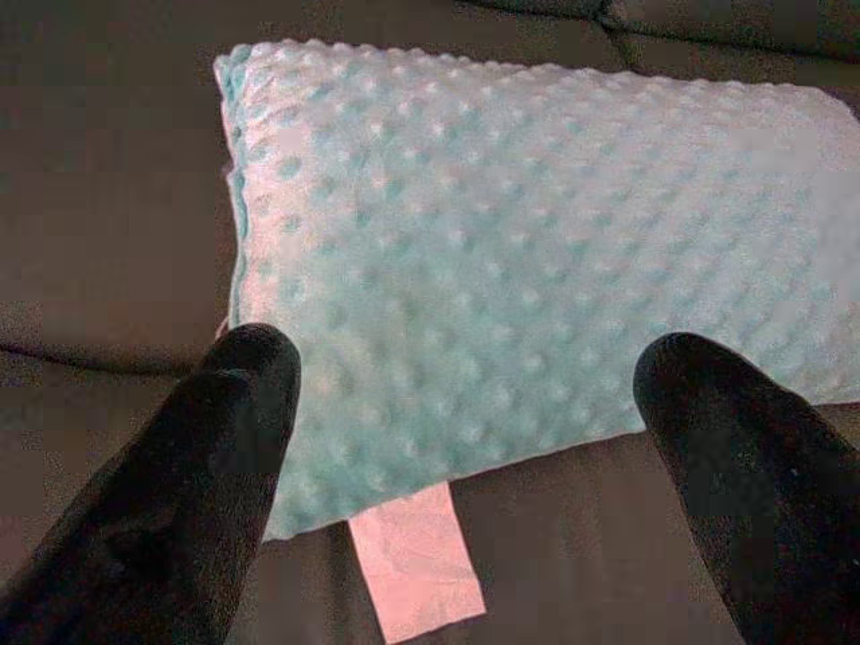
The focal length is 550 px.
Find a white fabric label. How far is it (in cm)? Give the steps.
Pixel: (418, 566)
Opposite edges: (366, 581), (465, 548)
Size in the image = √((465 − 366)² + (581 − 548)²) = 104 px
Actual size ≈ 4.6 cm
Distance = focal length × actual size / size in the image = 550 × 4.6 / 104 = 24.3 cm
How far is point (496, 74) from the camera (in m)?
0.275
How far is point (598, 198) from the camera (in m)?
0.252
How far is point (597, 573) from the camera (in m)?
0.277
